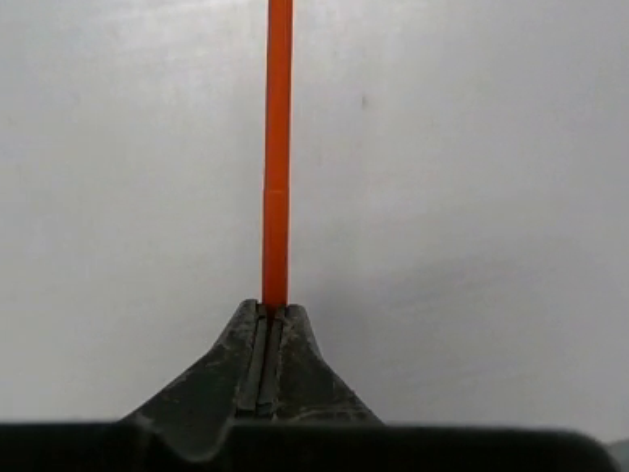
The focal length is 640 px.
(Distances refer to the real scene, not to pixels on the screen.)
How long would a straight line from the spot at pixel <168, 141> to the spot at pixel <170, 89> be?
Approx. 1.7 centimeters
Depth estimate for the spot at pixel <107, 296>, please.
Approx. 21.7 centimeters
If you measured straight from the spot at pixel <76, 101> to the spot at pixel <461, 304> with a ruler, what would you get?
Approx. 14.7 centimeters
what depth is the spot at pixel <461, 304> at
Approx. 22.0 centimeters
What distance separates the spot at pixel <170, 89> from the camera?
Approx. 20.8 centimeters
